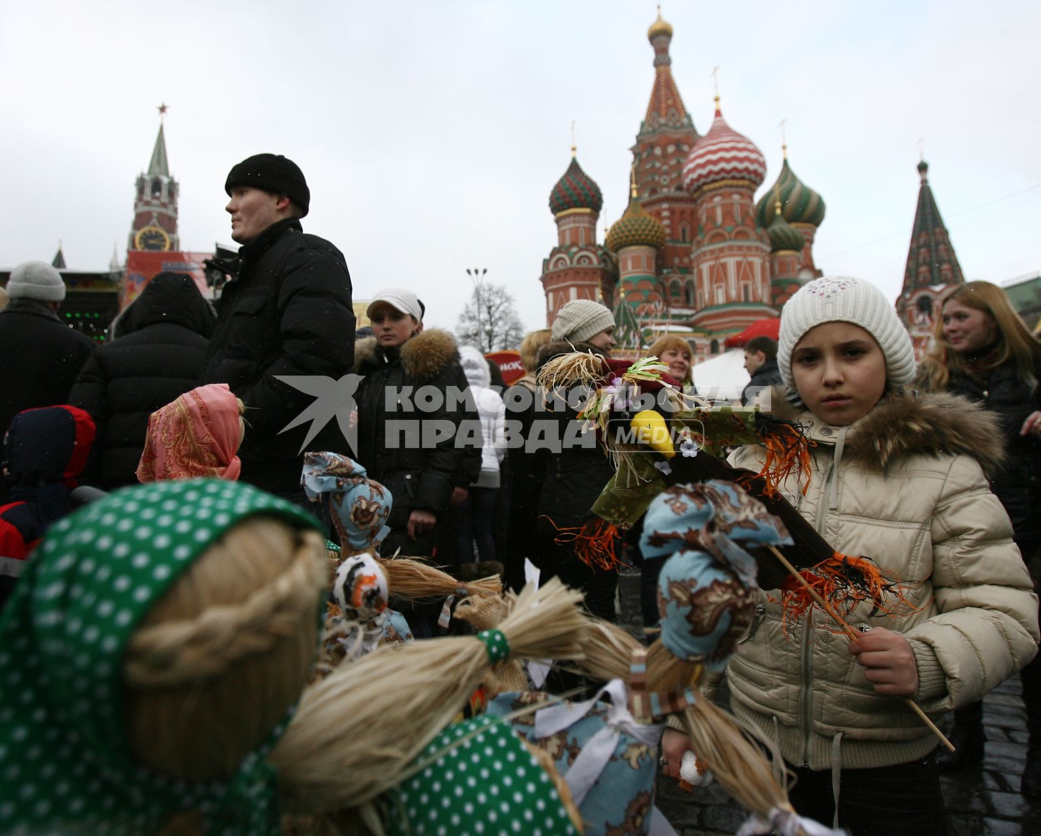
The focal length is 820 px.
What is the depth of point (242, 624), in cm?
64.5
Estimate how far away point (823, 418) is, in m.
1.42
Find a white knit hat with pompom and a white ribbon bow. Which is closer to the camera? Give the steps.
White knit hat with pompom: at (846, 310), depth ~ 137.0 cm
White ribbon bow: at (600, 739), depth ~ 91.0 cm
Comparison: 91.0 < 137.0
Answer: white ribbon bow
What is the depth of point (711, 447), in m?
1.14
